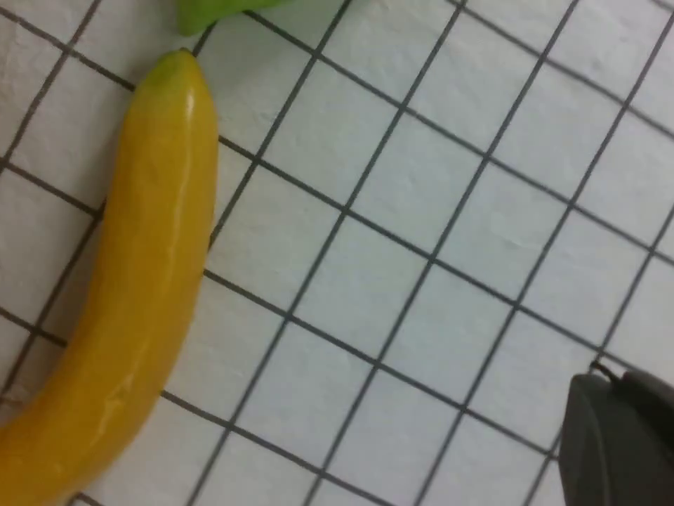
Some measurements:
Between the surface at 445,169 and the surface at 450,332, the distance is 66 mm.
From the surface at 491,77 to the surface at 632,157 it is 68 mm.
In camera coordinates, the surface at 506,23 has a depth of 262 mm.
